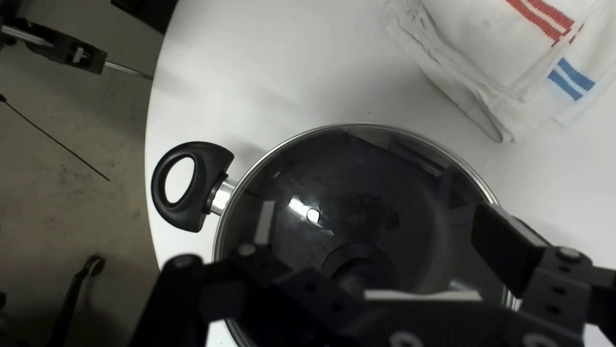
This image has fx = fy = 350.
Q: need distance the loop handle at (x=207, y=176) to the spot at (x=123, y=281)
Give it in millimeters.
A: 1069
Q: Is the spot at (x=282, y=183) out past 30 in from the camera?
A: no
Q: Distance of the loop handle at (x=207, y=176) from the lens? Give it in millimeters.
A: 304
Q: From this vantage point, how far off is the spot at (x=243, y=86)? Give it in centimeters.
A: 40
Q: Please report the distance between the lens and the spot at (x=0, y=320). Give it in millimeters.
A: 1152
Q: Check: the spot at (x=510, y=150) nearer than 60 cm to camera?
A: yes
